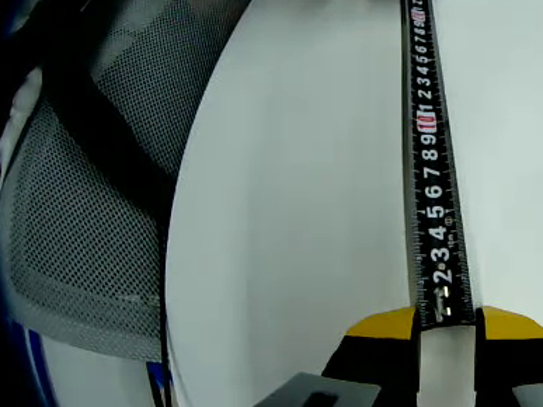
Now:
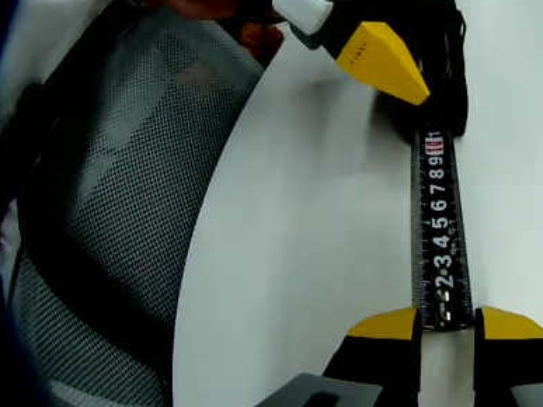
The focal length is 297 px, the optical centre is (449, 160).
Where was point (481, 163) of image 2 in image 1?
[457, 9]
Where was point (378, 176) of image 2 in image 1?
[378, 18]
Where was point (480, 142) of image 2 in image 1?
out of view
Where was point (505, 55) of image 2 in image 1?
out of view
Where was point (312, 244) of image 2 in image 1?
[324, 63]
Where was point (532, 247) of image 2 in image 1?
[497, 54]
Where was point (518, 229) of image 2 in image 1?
[486, 44]
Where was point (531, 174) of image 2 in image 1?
[494, 16]
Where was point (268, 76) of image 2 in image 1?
out of view
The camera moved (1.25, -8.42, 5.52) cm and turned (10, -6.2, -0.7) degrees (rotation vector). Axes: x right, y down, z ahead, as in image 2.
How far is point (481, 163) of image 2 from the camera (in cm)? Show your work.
Same point in image 1: (457, 9)
Lens distortion: too large to triangulate
Depth ≈ 17.8 cm
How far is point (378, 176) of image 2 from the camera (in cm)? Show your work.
Same point in image 1: (378, 18)
Lens distortion: too large to triangulate
Depth ≈ 17.8 cm
